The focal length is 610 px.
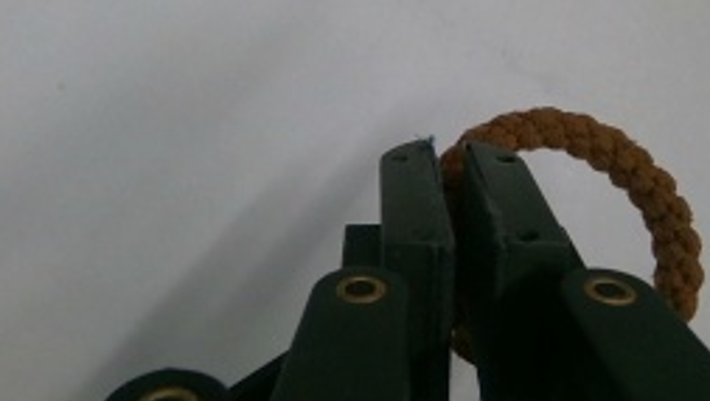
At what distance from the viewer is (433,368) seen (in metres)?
0.080

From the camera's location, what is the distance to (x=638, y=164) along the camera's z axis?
0.312 ft

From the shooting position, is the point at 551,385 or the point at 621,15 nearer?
the point at 551,385

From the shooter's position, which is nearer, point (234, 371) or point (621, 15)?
point (234, 371)

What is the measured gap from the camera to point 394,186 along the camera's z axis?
9.2cm

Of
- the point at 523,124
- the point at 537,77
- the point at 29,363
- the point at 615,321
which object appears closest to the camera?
the point at 615,321

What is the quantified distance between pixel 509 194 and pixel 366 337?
0.106ft

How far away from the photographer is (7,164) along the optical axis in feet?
0.521

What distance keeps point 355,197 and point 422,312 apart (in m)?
0.092

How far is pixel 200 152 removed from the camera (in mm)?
167

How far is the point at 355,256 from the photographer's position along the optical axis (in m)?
0.090

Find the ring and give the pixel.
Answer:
[624,172]

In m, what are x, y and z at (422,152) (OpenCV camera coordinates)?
(0.012, -0.008, 0.104)

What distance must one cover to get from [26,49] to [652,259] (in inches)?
7.33

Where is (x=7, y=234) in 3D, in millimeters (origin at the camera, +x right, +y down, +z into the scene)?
(-84, 8, 153)

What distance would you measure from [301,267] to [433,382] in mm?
84

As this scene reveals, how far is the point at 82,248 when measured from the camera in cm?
15.5

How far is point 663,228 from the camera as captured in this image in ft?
0.314
